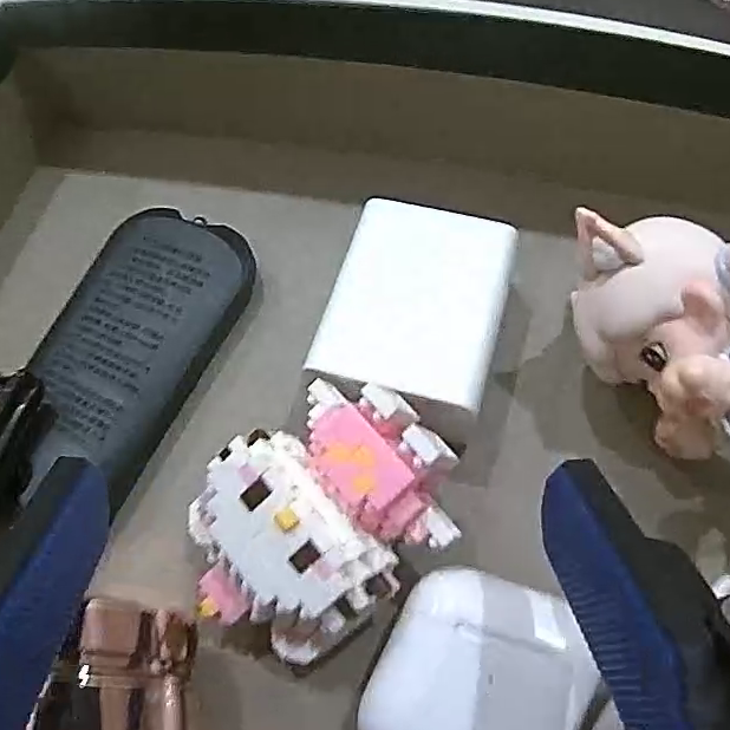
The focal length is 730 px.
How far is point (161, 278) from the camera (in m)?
0.19
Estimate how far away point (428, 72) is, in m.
0.18
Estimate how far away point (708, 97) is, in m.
0.16
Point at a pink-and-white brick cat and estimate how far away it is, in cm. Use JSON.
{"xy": [318, 521], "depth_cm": 13.0}
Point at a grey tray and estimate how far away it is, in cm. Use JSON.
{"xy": [489, 137], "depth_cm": 19.4}
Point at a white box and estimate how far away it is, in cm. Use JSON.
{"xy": [418, 314], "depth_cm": 16.1}
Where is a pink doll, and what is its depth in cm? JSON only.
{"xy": [702, 350], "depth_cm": 13.0}
